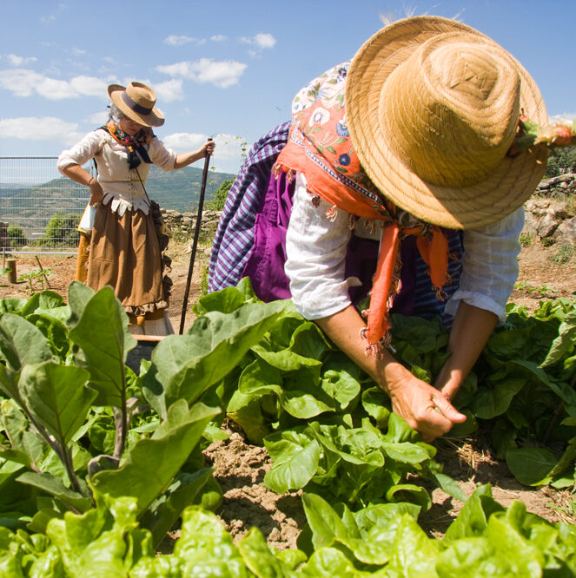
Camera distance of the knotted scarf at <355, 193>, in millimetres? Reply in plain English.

The distance between the lens and the knotted scarf at <355, 193> is 1413 millimetres.

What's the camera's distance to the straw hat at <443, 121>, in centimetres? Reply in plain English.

Looking through the camera, the straw hat at <443, 121> is about 124.4 centimetres away.

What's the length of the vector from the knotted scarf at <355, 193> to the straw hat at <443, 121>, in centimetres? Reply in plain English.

Straight-line distance, the knotted scarf at <355, 193> to the straw hat at <443, 121>: 22.5 centimetres.

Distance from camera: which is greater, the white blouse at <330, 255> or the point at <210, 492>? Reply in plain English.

Depth comparison of the white blouse at <330, 255> and the point at <210, 492>: the farther is the white blouse at <330, 255>.

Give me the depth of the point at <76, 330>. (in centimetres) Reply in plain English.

The point at <76, 330> appears at a camera distance of 99.2 centimetres.

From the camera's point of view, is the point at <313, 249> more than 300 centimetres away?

No.

